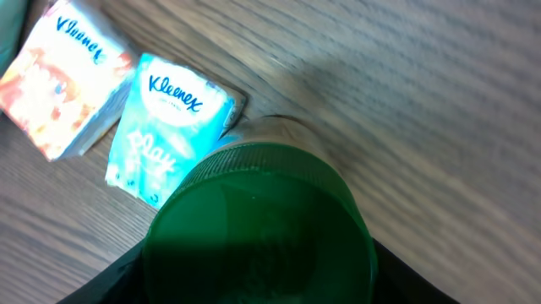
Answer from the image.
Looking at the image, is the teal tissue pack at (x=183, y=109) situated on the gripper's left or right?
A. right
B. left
B
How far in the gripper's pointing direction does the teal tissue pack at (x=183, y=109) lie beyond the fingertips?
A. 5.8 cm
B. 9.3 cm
A
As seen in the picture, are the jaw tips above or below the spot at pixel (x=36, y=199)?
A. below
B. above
A
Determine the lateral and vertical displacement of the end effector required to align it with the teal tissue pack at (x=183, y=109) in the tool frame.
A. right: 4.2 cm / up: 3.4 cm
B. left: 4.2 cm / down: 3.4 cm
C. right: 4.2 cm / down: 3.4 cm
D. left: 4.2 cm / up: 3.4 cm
D
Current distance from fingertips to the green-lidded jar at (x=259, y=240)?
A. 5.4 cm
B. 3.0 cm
B
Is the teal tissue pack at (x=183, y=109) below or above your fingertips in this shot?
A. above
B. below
A
